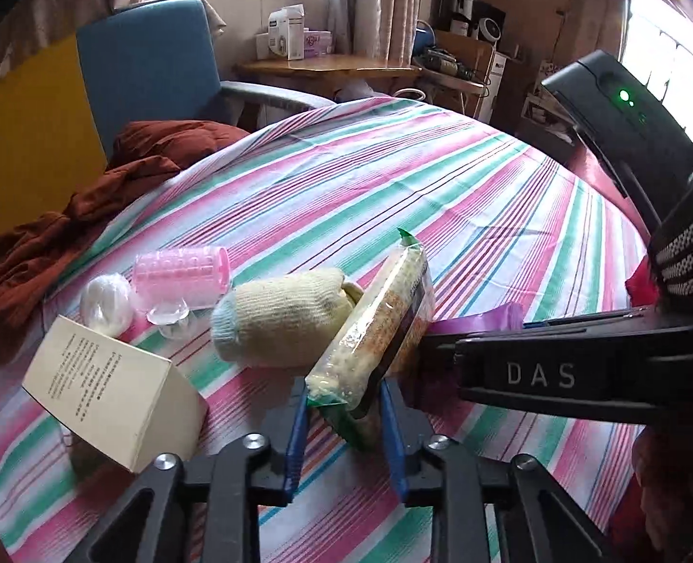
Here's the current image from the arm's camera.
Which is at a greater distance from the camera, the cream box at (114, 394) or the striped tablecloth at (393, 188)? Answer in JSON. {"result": "striped tablecloth"}
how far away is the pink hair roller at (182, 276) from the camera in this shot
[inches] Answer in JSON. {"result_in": 6.4}
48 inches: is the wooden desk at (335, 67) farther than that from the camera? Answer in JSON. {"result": false}
